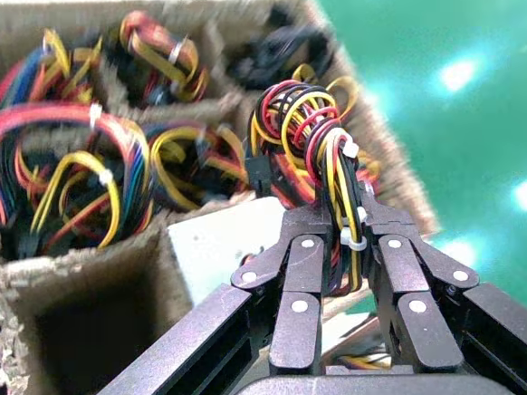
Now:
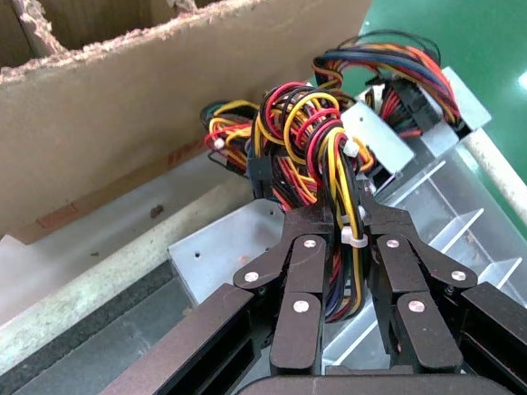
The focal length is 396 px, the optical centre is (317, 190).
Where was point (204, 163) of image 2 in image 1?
hidden
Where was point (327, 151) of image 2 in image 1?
moved
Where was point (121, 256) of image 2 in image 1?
out of view
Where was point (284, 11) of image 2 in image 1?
hidden
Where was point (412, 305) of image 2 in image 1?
on the gripper
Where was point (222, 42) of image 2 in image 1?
hidden
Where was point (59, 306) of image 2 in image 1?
out of view
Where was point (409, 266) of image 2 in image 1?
on the gripper
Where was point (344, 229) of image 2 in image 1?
moved
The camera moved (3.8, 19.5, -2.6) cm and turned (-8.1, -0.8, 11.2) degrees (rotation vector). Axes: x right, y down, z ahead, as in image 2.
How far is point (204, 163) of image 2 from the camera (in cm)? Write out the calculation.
Match in image 1: hidden, so can't triangulate
Depth by eye ≈ 47.8 cm
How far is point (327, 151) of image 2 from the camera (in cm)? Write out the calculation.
Match in image 1: it moved, so can't triangulate
Depth by eye ≈ 13.8 cm
